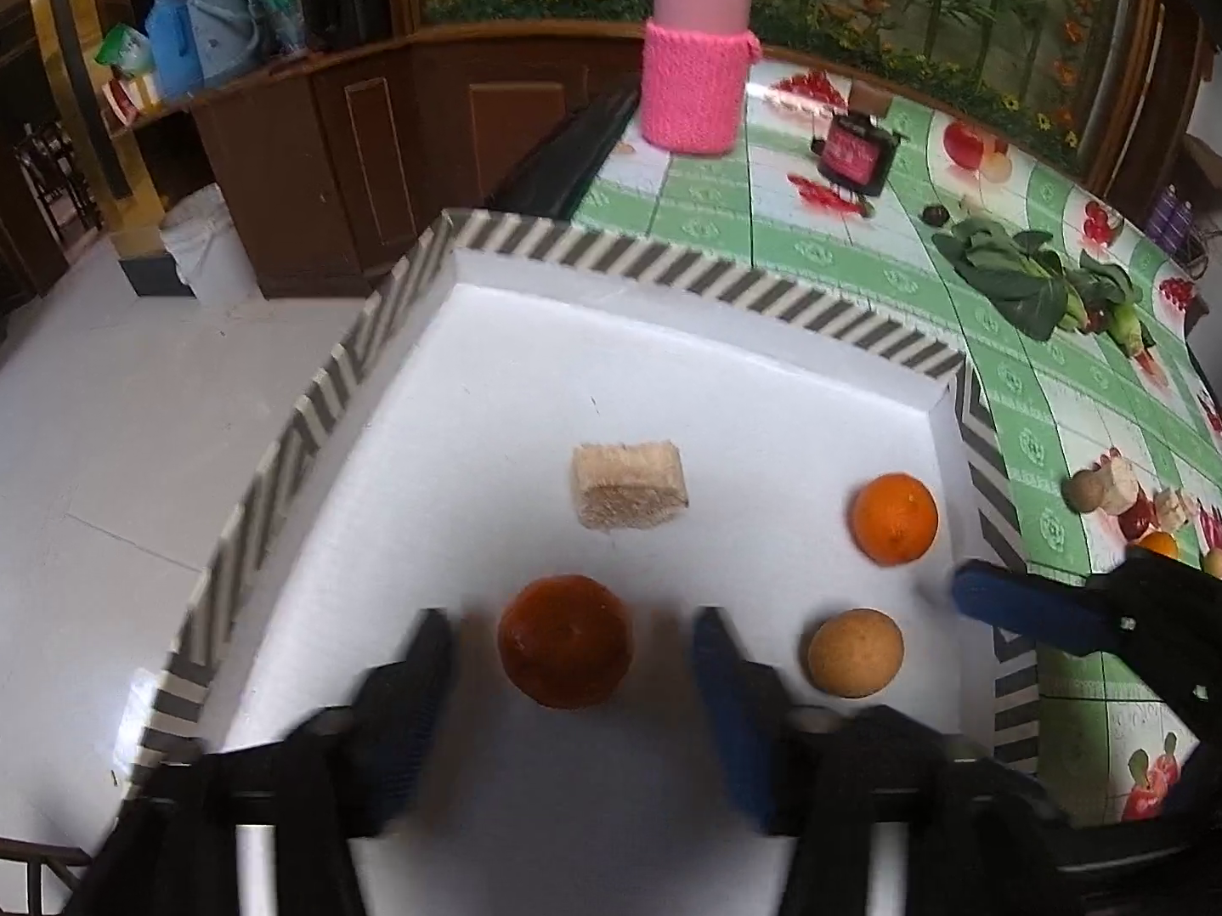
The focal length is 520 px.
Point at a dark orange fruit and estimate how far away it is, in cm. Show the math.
Pixel: (563, 641)
Edge pixels: (497, 649), (632, 636)
Apparent size = √((632 - 497)² + (649 - 636)²) = 136 px
Real size ≈ 3.1 cm
Distance = focal length × real size / apparent size = 520 × 3.1 / 136 = 11.9 cm
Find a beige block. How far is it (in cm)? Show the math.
Pixel: (629, 484)
Edge pixels: (571, 487), (685, 484)
Apparent size = √((685 - 571)² + (487 - 484)²) = 114 px
Real size ≈ 3.1 cm
Distance = focal length × real size / apparent size = 520 × 3.1 / 114 = 14.1 cm
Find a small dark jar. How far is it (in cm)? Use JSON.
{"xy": [851, 155], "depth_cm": 29.5}
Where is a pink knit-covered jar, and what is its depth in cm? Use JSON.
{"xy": [697, 54], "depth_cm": 25.5}
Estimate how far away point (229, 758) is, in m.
0.067
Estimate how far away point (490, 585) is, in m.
0.144
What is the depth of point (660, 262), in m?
0.182
